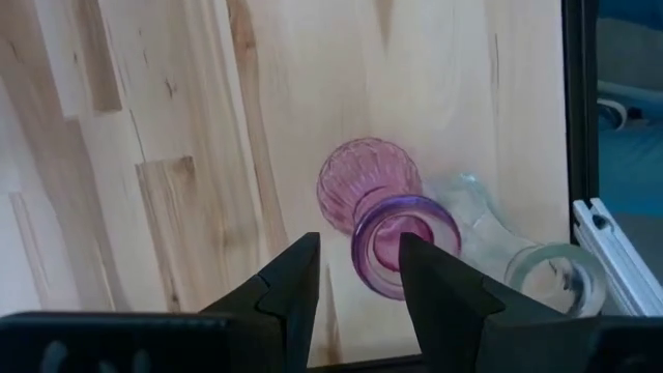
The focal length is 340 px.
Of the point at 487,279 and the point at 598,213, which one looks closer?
the point at 487,279

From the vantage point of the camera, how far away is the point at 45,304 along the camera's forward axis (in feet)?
0.856

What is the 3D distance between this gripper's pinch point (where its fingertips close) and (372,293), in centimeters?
16.5

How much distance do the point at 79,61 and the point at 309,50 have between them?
0.537 ft

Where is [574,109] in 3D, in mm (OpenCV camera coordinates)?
(174, -58, 241)

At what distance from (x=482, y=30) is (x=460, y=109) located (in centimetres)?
5.6

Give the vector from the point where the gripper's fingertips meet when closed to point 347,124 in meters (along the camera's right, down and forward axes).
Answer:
(0.000, -0.066, 0.133)

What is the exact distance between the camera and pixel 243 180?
24.8cm

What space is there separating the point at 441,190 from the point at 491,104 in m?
0.071

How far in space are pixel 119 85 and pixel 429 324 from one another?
0.851 feet

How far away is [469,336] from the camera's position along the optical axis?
64 millimetres

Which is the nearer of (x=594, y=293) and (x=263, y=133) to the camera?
(x=594, y=293)

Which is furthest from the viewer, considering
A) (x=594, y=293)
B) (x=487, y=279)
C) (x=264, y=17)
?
(x=264, y=17)

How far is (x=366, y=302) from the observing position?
0.262 metres

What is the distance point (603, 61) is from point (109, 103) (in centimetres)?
36.1

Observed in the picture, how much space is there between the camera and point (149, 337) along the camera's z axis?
0.035 meters

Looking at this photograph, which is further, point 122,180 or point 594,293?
point 122,180

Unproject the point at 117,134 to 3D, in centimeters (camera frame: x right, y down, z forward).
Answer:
(-15.8, -4.0, 24.3)

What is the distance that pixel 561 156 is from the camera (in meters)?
0.247

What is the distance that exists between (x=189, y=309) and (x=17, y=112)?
190mm

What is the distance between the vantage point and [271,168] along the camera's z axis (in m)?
0.247

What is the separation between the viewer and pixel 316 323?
0.264 meters

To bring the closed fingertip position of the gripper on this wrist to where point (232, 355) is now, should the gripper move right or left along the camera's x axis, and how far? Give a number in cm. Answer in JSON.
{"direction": "left", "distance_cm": 2.1}

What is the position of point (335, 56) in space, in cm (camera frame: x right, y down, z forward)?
(0.1, -9.4, 23.6)

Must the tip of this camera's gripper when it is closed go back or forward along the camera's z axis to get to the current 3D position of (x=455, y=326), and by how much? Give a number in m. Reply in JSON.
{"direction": "back", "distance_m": 0.040}

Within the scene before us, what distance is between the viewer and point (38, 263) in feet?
0.841

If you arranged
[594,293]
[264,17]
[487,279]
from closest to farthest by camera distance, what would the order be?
[487,279], [594,293], [264,17]
